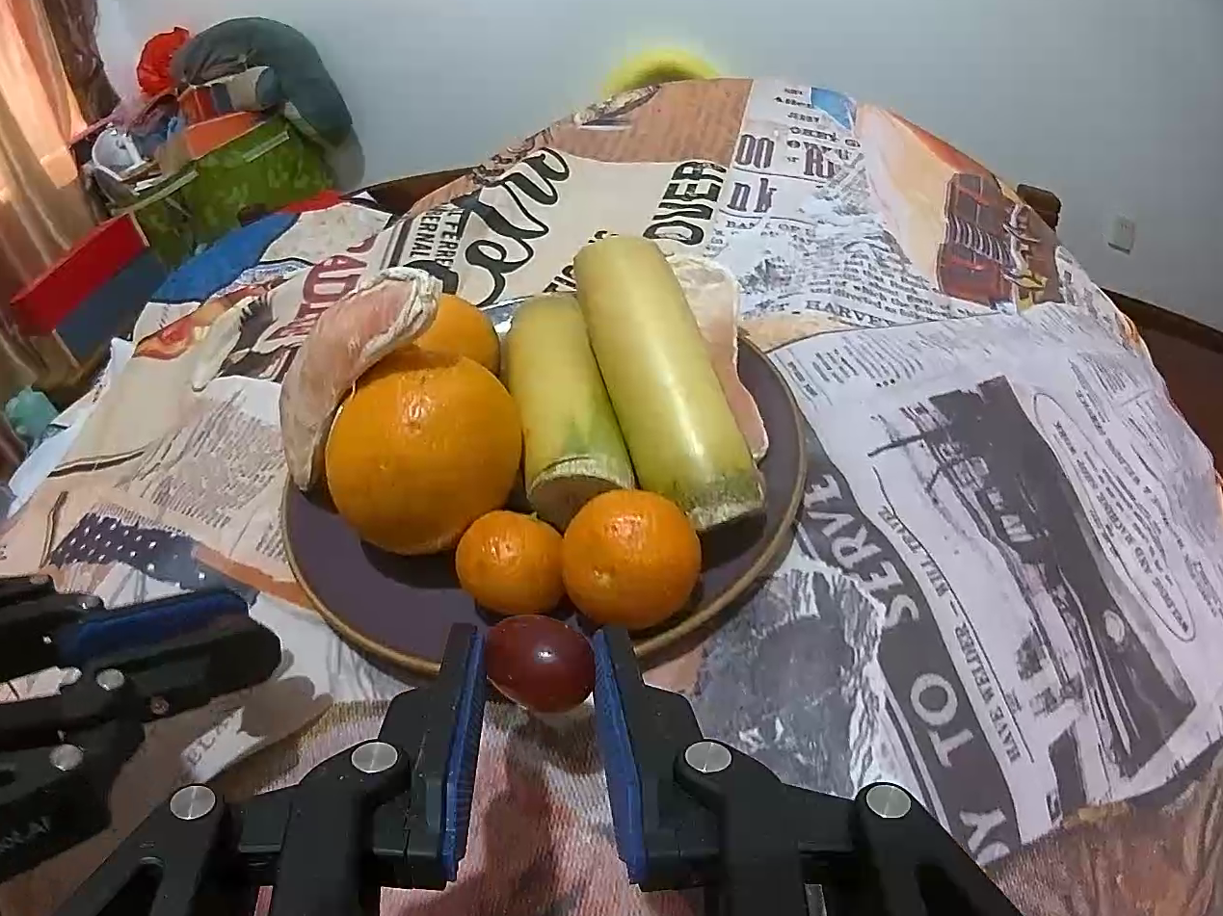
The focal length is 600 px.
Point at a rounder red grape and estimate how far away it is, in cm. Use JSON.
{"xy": [539, 669], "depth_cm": 11.9}
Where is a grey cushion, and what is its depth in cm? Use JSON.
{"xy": [279, 59], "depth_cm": 114.6}
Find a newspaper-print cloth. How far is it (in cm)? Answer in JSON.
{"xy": [982, 460], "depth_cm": 17.9}
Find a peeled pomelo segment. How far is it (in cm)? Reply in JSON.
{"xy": [348, 364], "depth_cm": 18.0}
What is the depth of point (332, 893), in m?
0.05
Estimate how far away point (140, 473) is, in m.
0.26
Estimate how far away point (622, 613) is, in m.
0.15
